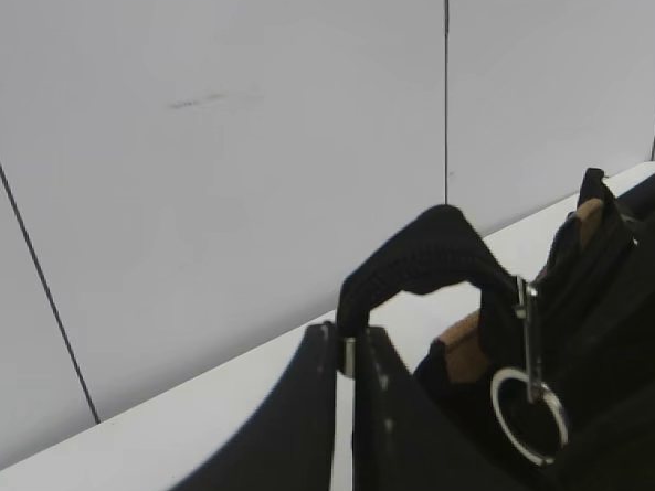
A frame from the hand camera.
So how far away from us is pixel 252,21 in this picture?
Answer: 38.9 cm
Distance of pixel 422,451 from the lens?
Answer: 7.4 cm
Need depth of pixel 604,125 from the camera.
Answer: 67.5 cm
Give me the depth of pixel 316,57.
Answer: 42.9 cm
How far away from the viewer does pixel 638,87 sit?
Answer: 68.5 cm
